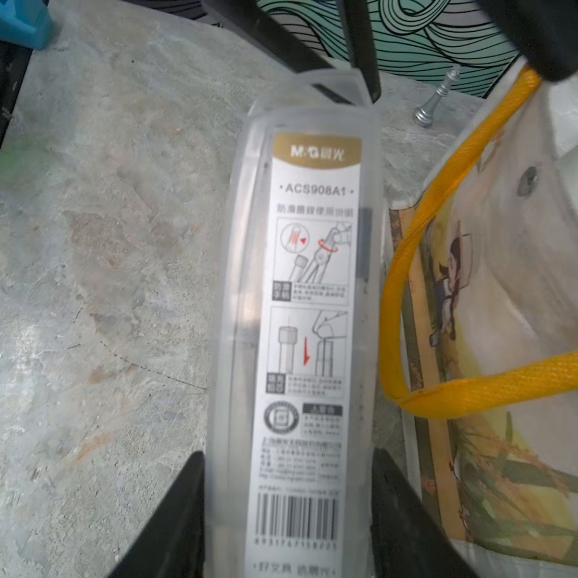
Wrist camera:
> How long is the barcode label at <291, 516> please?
About 0.017 metres.
